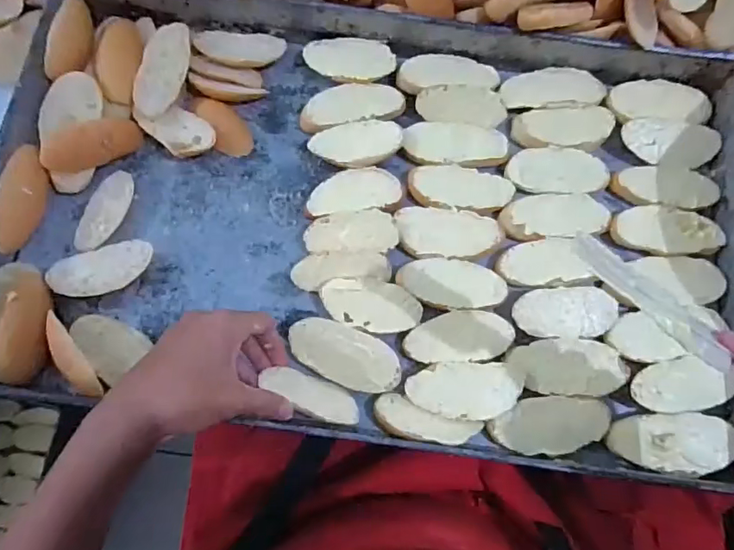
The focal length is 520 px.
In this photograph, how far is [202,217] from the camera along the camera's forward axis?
0.46 m

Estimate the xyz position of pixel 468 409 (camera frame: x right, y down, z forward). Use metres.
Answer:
(0.079, 0.104, 0.401)

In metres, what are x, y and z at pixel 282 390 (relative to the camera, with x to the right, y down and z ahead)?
(-0.064, 0.088, 0.397)

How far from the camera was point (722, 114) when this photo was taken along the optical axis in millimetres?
472

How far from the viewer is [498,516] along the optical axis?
0.41 meters

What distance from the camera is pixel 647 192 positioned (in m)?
0.46

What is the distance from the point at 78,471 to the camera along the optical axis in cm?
27.9

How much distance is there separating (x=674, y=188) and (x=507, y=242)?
0.518 ft

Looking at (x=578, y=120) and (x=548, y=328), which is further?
(x=578, y=120)

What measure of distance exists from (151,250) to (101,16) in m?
0.23

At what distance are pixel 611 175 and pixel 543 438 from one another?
23.9 cm

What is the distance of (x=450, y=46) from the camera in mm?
480

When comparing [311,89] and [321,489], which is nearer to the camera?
[321,489]

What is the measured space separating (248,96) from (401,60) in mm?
146

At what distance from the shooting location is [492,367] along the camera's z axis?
40.6cm

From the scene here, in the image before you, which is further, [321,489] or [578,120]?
[578,120]

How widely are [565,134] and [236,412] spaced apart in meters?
0.36

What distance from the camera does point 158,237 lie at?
454 millimetres

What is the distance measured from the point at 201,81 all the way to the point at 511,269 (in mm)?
325

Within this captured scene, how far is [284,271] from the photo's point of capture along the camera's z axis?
0.45m

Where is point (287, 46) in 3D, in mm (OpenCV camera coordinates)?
(-75, -216, 496)
